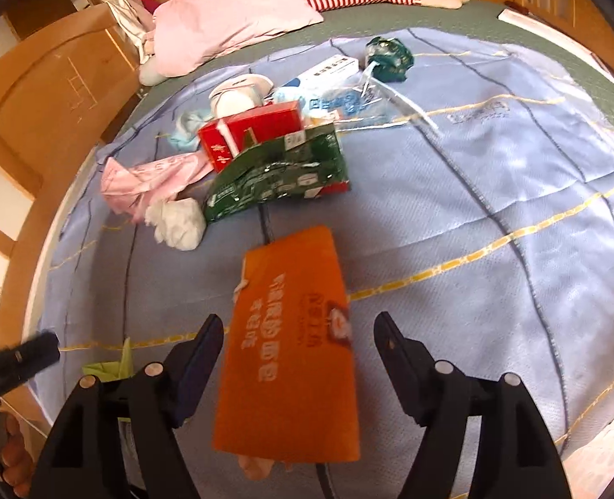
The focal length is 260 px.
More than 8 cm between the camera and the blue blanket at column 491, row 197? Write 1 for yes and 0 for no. 1
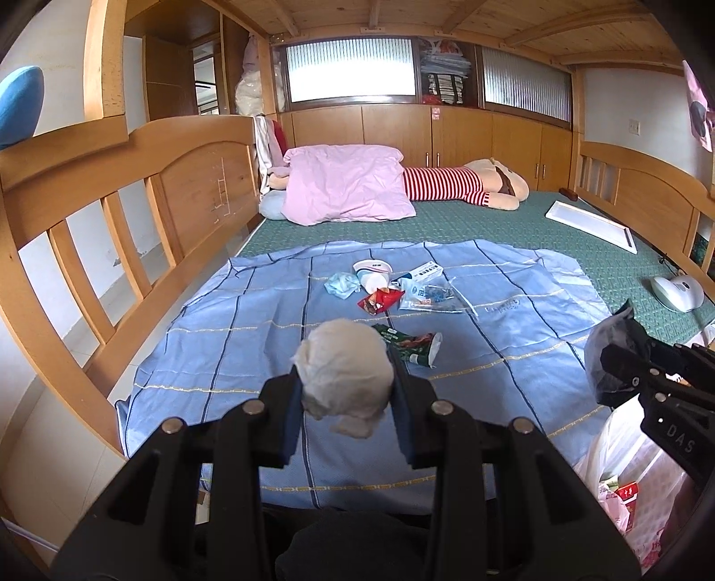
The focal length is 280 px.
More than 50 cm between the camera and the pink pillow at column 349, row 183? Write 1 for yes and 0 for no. 1
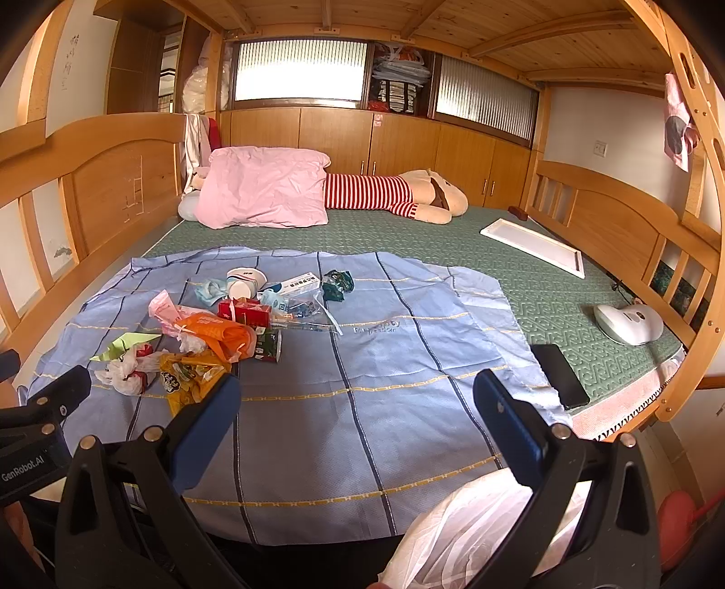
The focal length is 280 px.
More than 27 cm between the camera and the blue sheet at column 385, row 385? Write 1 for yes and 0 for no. 1
